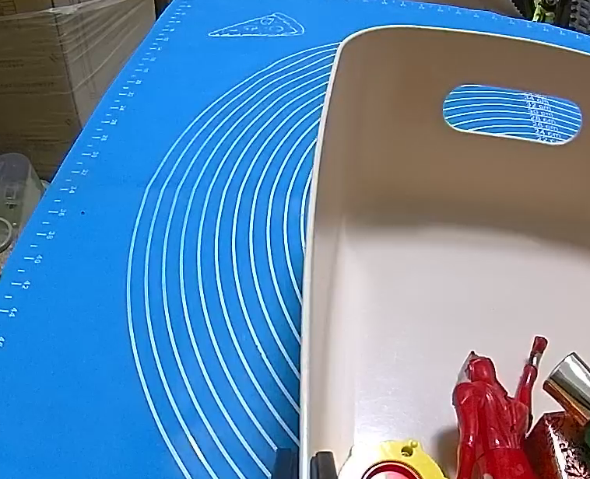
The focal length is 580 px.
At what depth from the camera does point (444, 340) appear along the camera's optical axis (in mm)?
284

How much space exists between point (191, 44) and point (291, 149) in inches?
7.30

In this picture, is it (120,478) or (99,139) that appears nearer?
(120,478)

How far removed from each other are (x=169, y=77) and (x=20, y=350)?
0.889 ft

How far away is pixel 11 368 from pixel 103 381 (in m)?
0.054

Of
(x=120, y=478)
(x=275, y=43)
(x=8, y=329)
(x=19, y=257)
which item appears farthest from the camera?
(x=275, y=43)

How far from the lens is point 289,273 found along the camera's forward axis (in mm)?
317

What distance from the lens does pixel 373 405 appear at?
257 millimetres

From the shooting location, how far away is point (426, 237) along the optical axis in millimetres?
334

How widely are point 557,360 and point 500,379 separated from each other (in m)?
0.037

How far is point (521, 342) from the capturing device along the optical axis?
0.285 meters

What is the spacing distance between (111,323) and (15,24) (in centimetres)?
75.7

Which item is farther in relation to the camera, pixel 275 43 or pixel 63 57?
pixel 63 57

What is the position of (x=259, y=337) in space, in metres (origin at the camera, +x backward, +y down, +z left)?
(-0.286, 0.049, 0.018)

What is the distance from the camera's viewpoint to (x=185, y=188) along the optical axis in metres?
0.367

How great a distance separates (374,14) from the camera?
55.8cm

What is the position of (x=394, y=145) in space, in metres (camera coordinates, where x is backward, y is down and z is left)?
(-0.312, -0.052, -0.053)

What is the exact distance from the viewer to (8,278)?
0.314 metres

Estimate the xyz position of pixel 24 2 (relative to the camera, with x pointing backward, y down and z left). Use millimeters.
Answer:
(-797, -388, 422)

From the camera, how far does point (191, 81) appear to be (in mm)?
460

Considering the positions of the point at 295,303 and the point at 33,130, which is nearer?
the point at 295,303

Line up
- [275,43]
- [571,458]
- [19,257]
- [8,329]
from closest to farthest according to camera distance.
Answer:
1. [571,458]
2. [8,329]
3. [19,257]
4. [275,43]

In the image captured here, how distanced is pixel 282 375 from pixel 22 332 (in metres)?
0.143
